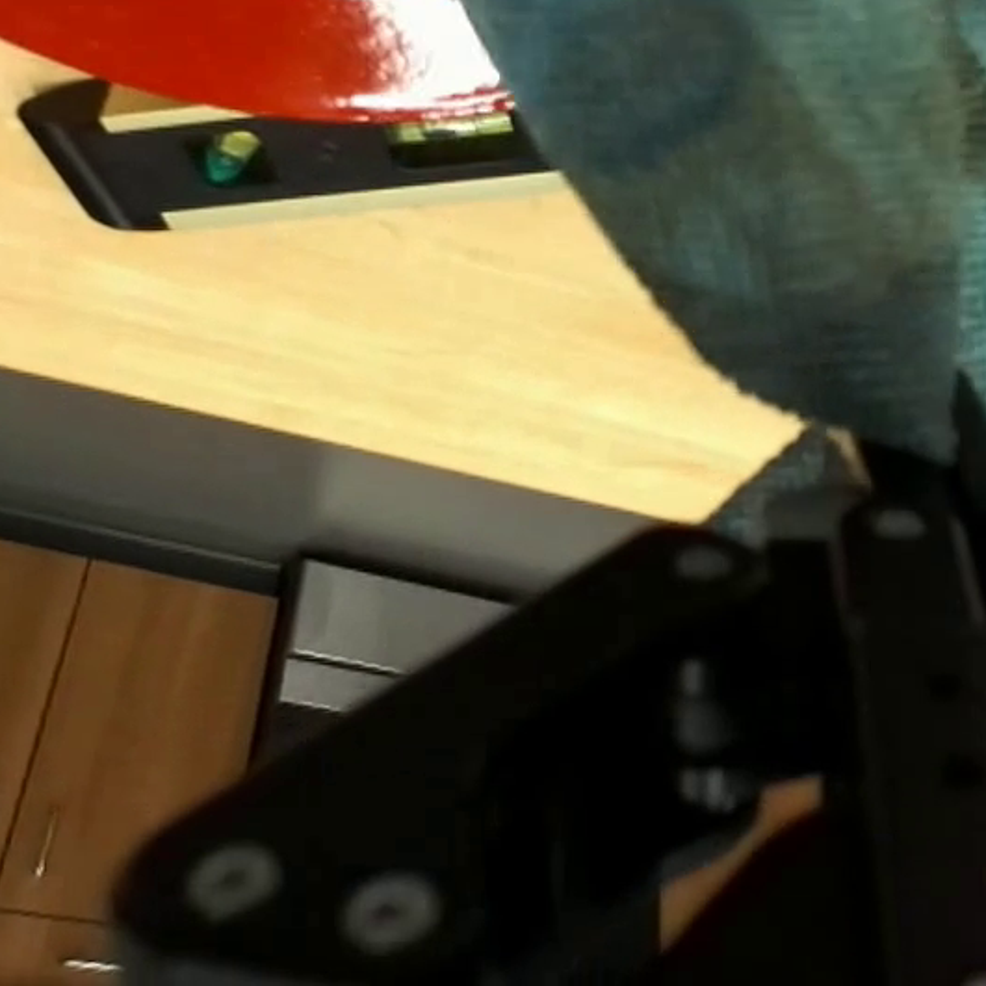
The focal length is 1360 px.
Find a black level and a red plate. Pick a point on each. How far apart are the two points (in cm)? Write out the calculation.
Black level: at (294, 160), depth ~ 33.9 cm
Red plate: at (181, 21), depth ~ 30.0 cm
Offset in the image plane ~ 3.0 cm
Depth offset = 33.9 - 30.0 = 3.9 cm
Distance = sqrt(offset in the image plane**2 + depth offset**2) = sqrt(3.0**2 + 3.9**2) = 4.9 cm
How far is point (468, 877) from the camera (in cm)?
8.5
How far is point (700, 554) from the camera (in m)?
0.12
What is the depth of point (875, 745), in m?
0.09
